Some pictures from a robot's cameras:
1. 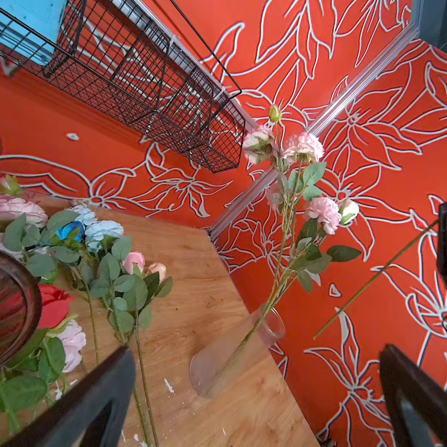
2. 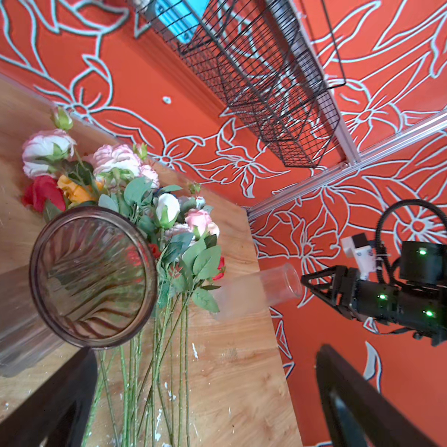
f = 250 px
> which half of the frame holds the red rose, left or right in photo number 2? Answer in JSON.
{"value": "left"}
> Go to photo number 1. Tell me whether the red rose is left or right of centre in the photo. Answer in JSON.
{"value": "left"}
